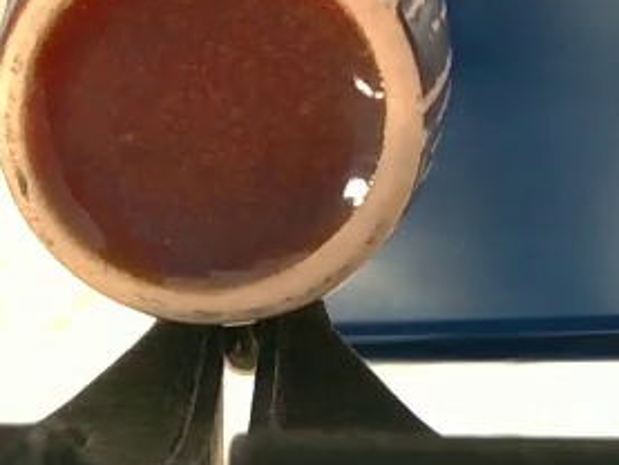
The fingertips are 10 cm off the countertop.
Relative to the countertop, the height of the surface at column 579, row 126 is 0 cm.
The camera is 23 cm above the countertop.
